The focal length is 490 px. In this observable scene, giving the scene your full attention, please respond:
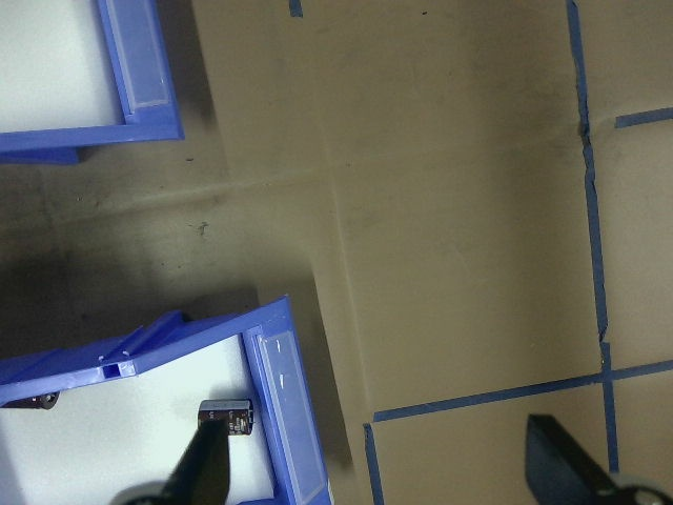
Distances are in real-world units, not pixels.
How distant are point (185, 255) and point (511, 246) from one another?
0.299m

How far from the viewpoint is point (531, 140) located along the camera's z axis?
0.436m

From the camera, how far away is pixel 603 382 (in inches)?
18.63

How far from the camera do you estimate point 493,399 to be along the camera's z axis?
47.2 cm

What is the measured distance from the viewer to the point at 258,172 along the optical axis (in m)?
0.432

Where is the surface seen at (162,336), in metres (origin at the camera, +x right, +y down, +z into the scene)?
(-0.142, 0.067, 0.386)

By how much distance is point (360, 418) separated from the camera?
469 millimetres

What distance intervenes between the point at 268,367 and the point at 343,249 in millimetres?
123

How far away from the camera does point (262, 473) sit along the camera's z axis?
1.498 ft

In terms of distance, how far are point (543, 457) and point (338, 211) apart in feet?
1.069

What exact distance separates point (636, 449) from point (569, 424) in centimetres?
7.7

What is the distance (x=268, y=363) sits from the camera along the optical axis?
15.74 inches

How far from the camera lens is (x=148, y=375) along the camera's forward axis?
1.457ft

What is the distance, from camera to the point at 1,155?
31.9 cm

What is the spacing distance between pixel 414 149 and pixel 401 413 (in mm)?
250

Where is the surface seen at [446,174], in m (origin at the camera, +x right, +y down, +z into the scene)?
(0.095, -0.070, 0.438)

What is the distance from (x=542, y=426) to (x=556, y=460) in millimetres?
12

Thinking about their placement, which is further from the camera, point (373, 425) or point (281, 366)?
point (373, 425)

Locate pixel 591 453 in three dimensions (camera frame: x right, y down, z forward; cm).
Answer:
(25.0, 20.2, 48.4)
